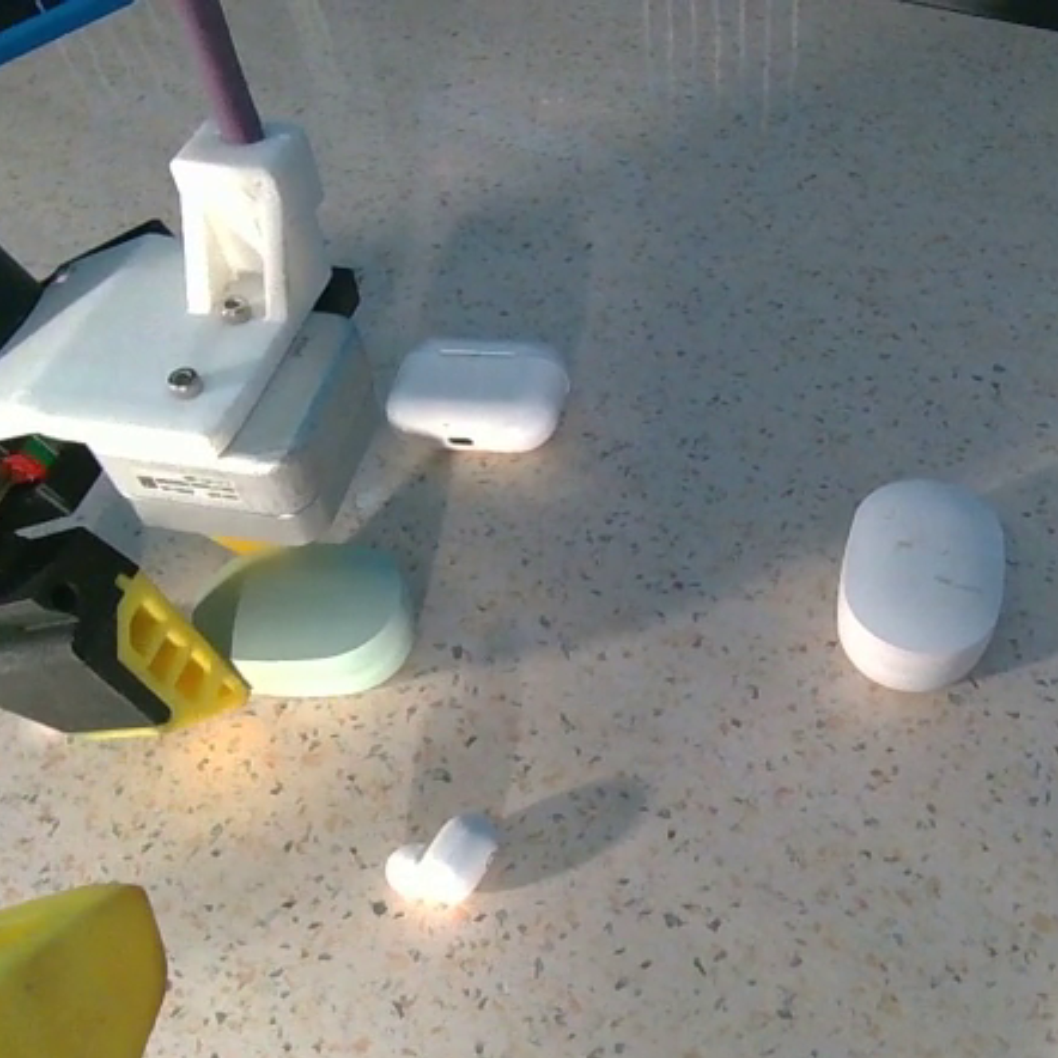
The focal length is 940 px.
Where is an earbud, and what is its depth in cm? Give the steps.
Pixel: (444, 858)
Edge pixels: (399, 892), (496, 837)
Apparent size = sqrt((496 - 399)^2 + (892 - 837)^2) = 112 px
True size ≈ 2.7 cm
Depth = focal length * true size / apparent size = 940 * 2.7 / 112 = 22.7 cm
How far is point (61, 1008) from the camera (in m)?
0.08
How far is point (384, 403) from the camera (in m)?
0.34
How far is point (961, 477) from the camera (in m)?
0.29
